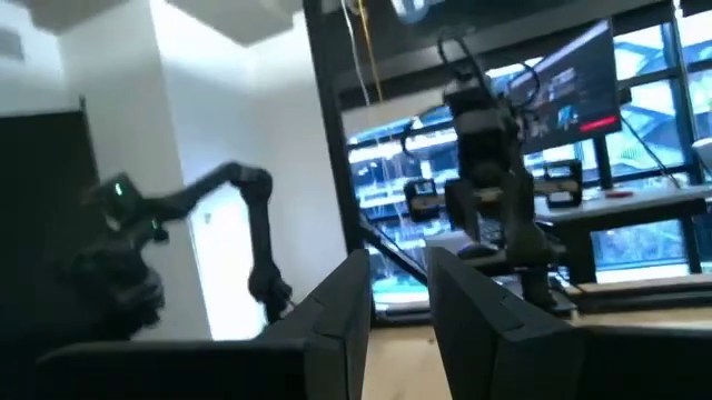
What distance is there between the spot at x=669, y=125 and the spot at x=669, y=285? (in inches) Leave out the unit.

111.8

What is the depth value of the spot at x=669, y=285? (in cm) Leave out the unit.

72.3

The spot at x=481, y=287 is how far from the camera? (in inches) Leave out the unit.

3.0

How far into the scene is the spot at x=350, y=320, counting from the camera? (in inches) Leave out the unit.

2.6

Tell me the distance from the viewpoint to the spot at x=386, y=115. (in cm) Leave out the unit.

335.8

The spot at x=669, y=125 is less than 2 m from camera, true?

Nope

